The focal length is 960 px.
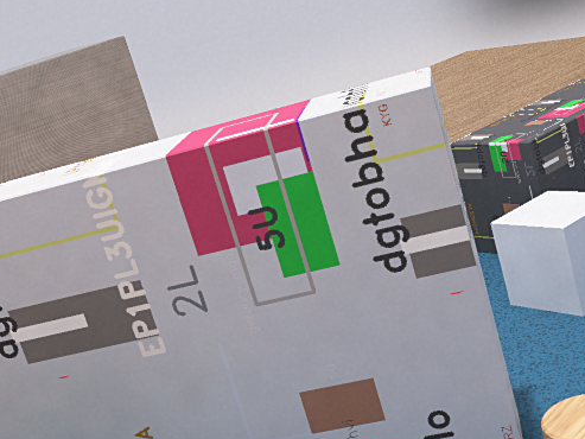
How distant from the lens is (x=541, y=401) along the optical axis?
1.643 feet

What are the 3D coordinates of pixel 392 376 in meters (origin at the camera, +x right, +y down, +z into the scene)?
(0.046, 0.072, 0.441)

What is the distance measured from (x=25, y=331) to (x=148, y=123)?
2455 mm

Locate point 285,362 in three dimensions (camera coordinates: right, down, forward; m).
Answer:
(-0.003, 0.066, 0.446)

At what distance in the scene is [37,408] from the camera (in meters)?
0.472

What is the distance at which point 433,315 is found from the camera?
42.9cm

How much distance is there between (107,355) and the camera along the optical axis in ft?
1.502

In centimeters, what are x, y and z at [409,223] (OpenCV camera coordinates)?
(5.1, 0.2, 41.8)

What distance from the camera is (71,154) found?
9.017 feet

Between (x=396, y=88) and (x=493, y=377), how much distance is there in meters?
0.137

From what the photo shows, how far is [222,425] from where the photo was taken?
1.511 feet

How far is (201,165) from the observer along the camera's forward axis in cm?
42.3

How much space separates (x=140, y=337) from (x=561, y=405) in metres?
0.198

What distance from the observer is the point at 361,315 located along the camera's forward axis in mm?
434

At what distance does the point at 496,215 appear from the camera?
0.711 meters
